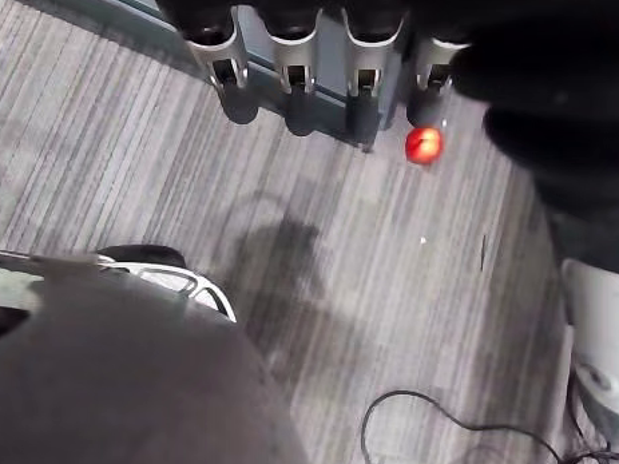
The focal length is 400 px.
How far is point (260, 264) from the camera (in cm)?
60.6
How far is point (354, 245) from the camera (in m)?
0.65
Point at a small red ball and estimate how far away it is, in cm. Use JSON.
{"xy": [423, 146], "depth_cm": 65.5}
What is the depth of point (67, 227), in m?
0.54
